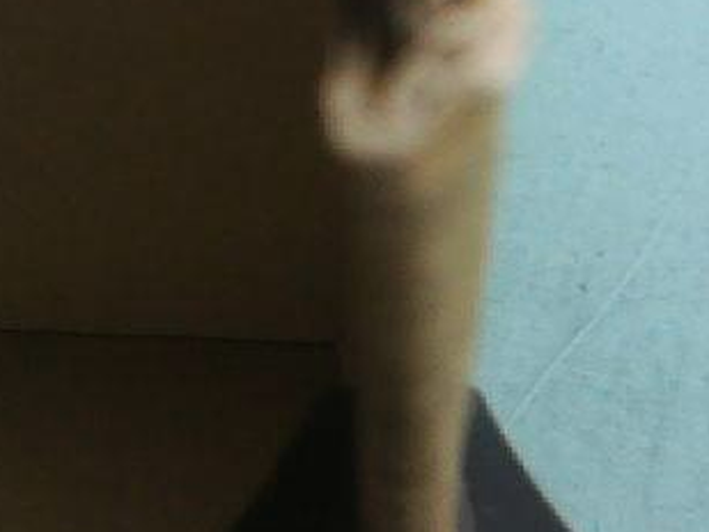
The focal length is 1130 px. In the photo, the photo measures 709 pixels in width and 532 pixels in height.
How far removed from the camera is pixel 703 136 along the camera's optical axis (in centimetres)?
26.0

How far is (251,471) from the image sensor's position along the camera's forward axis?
0.216 m

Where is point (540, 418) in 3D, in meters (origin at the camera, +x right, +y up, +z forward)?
(0.037, -0.030, 0.226)

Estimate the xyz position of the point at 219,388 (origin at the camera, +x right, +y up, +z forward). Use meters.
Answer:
(-0.026, -0.024, 0.224)

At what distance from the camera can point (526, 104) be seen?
264 millimetres

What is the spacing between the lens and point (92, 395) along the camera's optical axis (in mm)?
223

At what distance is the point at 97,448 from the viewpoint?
0.717 ft

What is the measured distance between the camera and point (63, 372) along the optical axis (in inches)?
8.89

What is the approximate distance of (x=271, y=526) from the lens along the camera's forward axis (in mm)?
91

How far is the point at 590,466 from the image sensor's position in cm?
22.1

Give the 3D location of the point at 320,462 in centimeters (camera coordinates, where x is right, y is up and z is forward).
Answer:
(-0.3, -1.7, 10.2)

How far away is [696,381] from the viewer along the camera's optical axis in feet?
0.753
